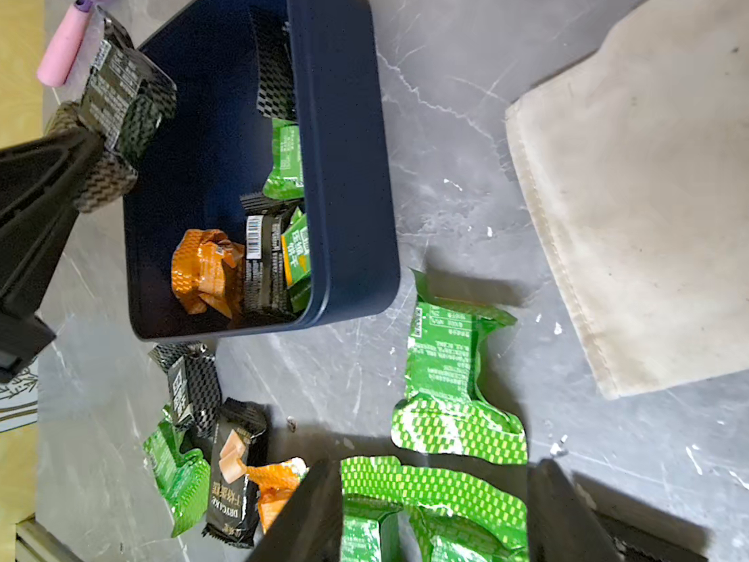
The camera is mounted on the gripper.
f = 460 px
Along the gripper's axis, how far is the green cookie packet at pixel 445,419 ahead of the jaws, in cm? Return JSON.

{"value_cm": 10.0}

